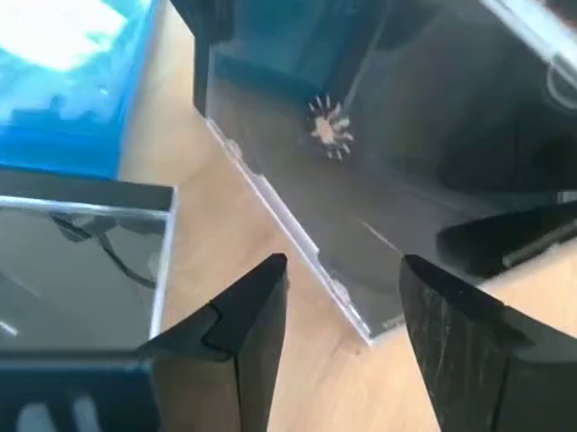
Give me the depth of point <408, 283>. Give it in millimetres.
96
I need to know if point <291, 351> is closer than 100 mm to the camera. Reply YES or NO.
NO.
For my depth test, please say which of point <28, 63> and point <427, 289> is the farther object.
point <28, 63>
Let me check the distance from point <427, 289> to point <408, 283>. Give it in millimetres.
13
For this image, determine the depth of point <83, 279>. Give it in millimetres.
142
